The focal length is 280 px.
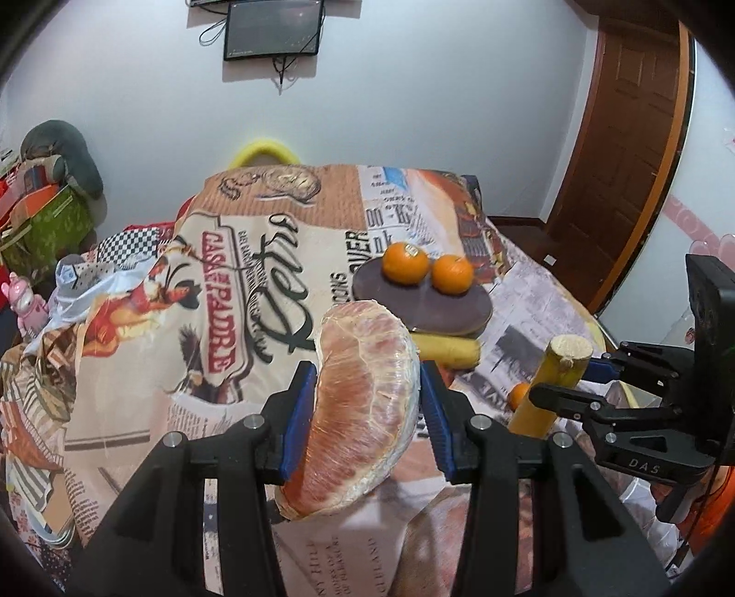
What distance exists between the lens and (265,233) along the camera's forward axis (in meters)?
0.429

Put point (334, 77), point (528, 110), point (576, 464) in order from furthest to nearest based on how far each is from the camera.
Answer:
point (528, 110)
point (334, 77)
point (576, 464)

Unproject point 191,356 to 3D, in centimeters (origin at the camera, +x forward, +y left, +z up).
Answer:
(25.5, 18.6, -6.2)

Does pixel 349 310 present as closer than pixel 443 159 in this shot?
Yes

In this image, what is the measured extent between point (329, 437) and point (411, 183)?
619mm

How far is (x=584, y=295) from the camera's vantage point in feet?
4.817

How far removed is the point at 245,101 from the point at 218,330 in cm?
116.5

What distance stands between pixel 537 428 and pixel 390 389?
0.146 m

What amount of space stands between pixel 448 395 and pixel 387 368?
27 millimetres

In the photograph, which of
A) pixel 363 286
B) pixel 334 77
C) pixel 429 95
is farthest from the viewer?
pixel 429 95

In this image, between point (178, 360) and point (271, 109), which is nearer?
point (178, 360)

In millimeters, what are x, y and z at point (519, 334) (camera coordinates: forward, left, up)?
(357, -214, -51)

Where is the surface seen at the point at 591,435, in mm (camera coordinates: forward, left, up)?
(106, -124, -77)

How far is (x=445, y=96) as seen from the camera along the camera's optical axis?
1169 millimetres

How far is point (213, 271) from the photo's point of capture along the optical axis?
0.349 meters

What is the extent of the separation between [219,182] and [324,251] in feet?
0.926

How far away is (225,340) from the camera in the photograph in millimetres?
294

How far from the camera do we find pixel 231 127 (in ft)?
3.274

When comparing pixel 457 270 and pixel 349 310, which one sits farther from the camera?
pixel 457 270

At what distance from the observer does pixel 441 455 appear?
0.072 meters

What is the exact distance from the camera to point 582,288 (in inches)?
59.62

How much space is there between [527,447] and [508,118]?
1902 millimetres

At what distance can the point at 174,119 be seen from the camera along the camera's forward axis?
84.9 cm
